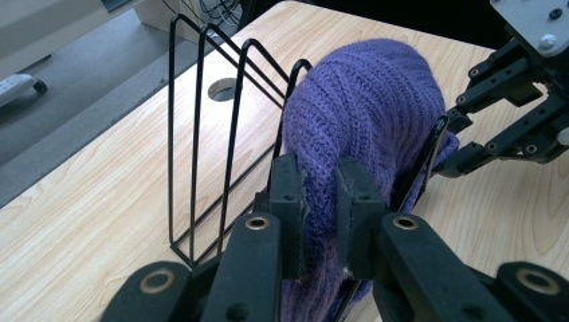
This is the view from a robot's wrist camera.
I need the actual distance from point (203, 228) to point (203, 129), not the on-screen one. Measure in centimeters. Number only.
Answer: 13.3
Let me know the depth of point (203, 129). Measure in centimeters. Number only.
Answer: 36.0
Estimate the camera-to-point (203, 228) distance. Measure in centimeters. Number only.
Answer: 28.0
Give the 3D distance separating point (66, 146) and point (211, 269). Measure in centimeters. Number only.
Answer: 144.3
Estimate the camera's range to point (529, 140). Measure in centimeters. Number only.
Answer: 18.5
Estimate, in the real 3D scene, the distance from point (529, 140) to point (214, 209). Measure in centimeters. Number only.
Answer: 25.9
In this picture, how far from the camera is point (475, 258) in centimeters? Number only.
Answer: 23.9
